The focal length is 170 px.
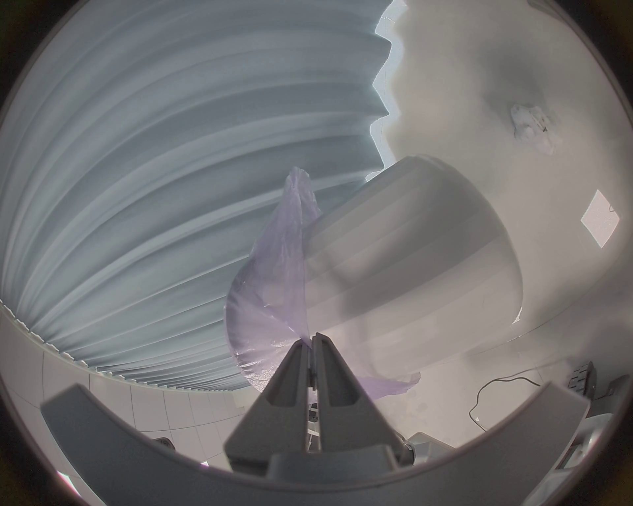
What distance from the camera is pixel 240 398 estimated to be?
2.232 m

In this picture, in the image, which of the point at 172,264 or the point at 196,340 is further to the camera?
the point at 196,340

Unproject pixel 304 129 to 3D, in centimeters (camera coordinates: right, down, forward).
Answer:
(-3.8, -40.1, 48.5)

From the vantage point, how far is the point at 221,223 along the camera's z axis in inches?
21.94

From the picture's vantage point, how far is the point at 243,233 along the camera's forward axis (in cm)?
60.1

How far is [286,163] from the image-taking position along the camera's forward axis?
1.595ft

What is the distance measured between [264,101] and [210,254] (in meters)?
0.521

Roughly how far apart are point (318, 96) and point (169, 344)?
1431 mm

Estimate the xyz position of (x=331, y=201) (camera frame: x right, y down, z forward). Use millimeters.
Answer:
(62, -212, 686)

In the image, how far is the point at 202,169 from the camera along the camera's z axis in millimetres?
420

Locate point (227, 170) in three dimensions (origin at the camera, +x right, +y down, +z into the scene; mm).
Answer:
(-263, -242, 442)

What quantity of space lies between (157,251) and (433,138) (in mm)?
980

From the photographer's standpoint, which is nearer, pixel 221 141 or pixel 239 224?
pixel 221 141

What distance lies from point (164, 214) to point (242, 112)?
0.379 metres

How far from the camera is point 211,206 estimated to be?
47.7cm

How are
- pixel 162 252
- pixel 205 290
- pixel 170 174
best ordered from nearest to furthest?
pixel 170 174 → pixel 162 252 → pixel 205 290

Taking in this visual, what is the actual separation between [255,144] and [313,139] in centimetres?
19.4

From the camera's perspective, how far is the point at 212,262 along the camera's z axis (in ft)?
1.909

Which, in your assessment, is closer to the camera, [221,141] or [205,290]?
[221,141]

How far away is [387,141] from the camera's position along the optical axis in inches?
21.26

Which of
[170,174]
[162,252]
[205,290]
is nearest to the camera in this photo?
[170,174]

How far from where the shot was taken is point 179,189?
0.407m

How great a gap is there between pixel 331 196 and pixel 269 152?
0.997ft
